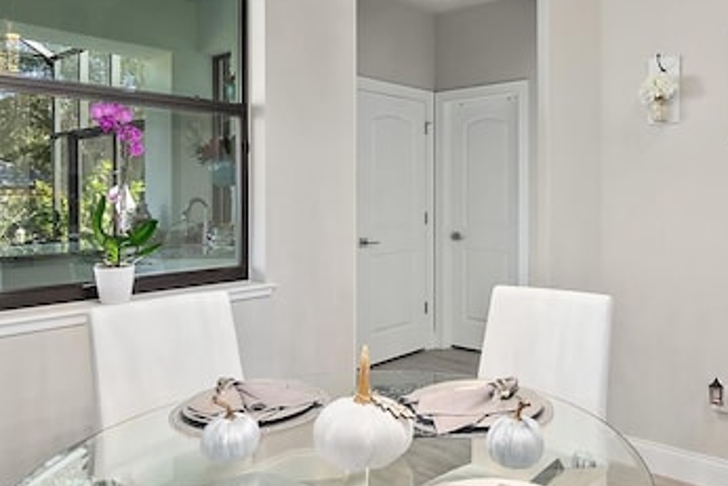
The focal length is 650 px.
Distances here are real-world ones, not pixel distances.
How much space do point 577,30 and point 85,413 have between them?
105 inches

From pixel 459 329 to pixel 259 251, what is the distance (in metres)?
2.75

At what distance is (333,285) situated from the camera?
313cm

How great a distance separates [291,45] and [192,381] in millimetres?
1528

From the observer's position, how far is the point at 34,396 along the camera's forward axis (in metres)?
2.33

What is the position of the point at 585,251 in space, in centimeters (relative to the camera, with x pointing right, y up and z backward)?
(114, -4, -319)

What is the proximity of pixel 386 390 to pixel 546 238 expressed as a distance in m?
1.48

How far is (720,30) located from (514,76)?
2.08 m

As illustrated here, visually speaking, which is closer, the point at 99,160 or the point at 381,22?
the point at 99,160

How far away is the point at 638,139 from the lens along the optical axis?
3023 millimetres

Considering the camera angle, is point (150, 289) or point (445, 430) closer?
point (445, 430)

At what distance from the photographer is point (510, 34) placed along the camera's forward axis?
4.68 m

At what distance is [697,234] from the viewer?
2.83 m

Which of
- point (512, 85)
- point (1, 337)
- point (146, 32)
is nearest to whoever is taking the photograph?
point (1, 337)

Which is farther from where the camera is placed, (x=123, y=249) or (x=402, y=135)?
(x=402, y=135)

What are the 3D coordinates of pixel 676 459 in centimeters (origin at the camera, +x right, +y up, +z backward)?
(149, -104, -295)

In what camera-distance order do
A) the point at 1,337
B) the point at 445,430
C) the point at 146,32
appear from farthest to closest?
1. the point at 146,32
2. the point at 1,337
3. the point at 445,430

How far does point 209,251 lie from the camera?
9.71ft

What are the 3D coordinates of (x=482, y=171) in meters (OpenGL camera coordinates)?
(0.95, 0.57, -5.06)

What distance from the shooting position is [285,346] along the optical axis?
9.79 ft

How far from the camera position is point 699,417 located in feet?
9.44

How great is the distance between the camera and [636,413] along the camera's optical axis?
3.10 metres

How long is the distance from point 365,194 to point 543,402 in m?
3.24
